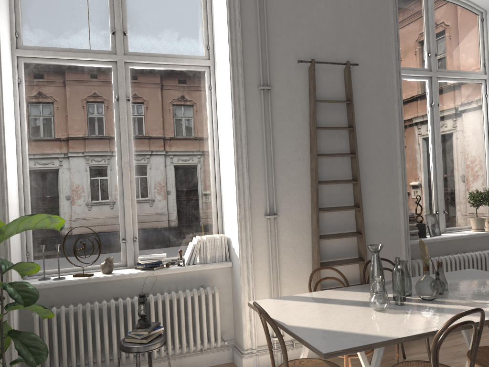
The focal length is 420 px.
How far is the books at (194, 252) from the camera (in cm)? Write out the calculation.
Endpoints: (198, 236), (191, 265)
Real span ≈ 27.4 cm
Span in pixels = √((198 − 191)² + (265 − 236)²) = 30 px
Distance from the camera = focal length × real span ÷ span in pixels = 420 × 27.4 ÷ 30 = 383.6 cm
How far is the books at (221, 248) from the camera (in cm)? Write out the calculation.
Endpoints: (218, 234), (222, 261)
Real span ≈ 26.3 cm
Span in pixels = √((222 − 218)² + (261 − 234)²) = 27 px
Distance from the camera = focal length × real span ÷ span in pixels = 420 × 26.3 ÷ 27 = 409.1 cm
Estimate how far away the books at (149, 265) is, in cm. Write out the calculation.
Endpoints: (136, 266), (162, 263)
Real span ≈ 23.3 cm
Span in pixels = √((162 − 136)² + (266 − 263)²) = 26 px
Distance from the camera = focal length × real span ÷ span in pixels = 420 × 23.3 ÷ 26 = 376.4 cm
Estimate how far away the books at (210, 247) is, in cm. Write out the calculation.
Endpoints: (210, 235), (210, 263)
Real span ≈ 26.4 cm
Span in pixels = 263 − 235 = 28 px
Distance from the camera = focal length × real span ÷ span in pixels = 420 × 26.4 ÷ 28 = 396.0 cm
